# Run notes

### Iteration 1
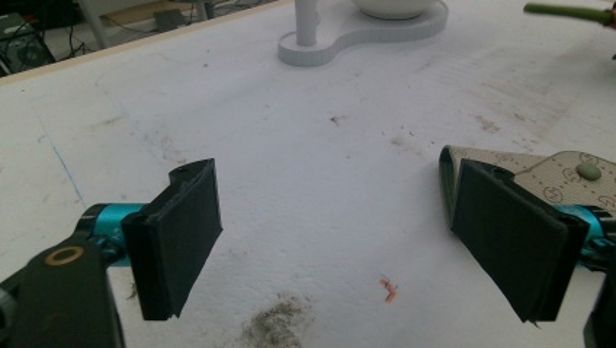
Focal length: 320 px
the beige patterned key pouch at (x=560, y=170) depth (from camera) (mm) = 161
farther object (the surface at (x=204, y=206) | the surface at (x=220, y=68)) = surface at (x=220, y=68)
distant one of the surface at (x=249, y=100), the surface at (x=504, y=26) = surface at (x=504, y=26)
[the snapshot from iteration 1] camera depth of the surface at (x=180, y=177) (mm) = 89

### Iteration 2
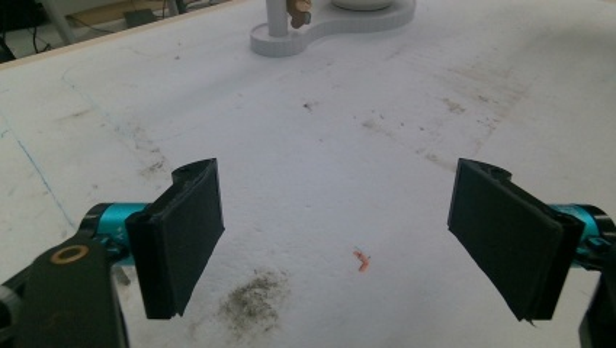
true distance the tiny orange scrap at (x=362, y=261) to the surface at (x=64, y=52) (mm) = 379
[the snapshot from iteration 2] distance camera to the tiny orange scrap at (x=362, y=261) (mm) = 155
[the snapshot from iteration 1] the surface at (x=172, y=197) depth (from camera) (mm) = 78
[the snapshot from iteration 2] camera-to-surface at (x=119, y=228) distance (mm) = 77
